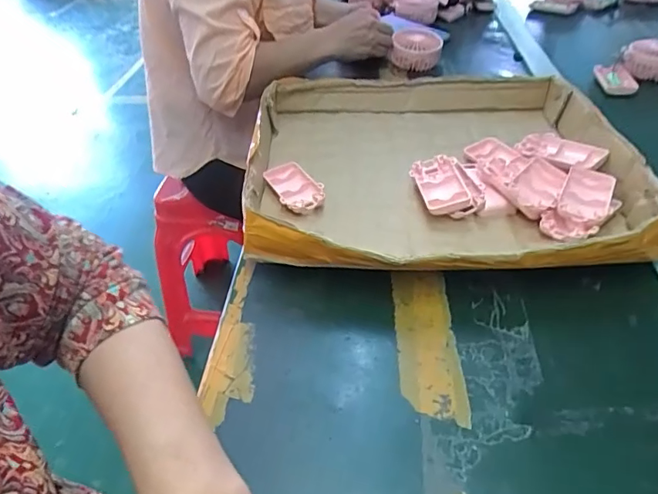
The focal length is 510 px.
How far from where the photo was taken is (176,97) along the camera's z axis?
0.926 metres

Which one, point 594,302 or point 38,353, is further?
point 594,302

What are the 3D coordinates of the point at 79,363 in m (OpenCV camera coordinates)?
(-0.155, 0.072, 0.305)

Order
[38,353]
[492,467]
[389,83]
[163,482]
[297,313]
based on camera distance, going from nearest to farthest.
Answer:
[163,482], [38,353], [492,467], [297,313], [389,83]

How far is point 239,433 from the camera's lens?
37.1 centimetres

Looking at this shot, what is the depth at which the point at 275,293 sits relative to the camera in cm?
48.2

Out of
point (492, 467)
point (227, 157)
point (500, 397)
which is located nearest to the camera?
point (492, 467)

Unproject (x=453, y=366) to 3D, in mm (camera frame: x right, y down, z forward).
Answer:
(100, 96, 418)

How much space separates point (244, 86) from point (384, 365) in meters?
0.522

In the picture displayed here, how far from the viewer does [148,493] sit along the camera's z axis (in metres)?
0.244

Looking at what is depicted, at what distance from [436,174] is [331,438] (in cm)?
35.1

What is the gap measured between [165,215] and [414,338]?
862 mm

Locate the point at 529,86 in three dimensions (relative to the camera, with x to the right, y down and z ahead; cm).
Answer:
(28.6, -23.0, 74.9)

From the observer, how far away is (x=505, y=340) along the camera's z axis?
43.9cm

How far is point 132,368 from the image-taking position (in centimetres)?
28.5

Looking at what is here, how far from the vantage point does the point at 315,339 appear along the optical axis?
443 millimetres

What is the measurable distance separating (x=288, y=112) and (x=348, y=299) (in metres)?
0.389

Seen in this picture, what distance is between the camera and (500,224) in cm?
56.7

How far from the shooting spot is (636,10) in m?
1.241

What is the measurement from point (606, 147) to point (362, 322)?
373 mm

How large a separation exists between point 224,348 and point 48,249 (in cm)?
18.5

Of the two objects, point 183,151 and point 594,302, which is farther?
point 183,151
